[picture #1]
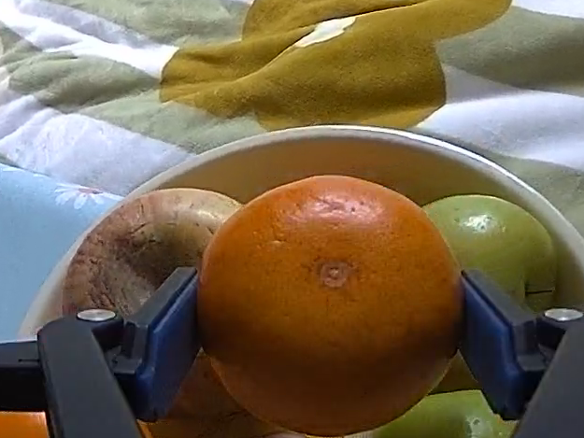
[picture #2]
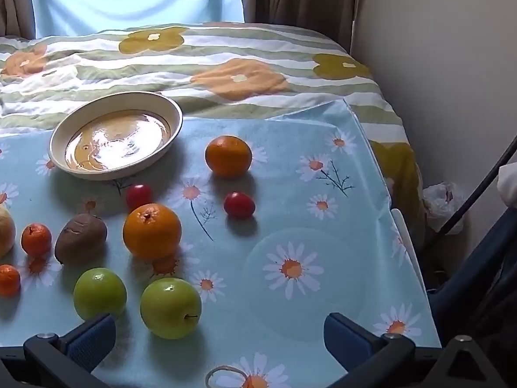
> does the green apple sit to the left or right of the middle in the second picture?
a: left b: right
a
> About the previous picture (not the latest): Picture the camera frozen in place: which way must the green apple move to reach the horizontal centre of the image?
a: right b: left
b
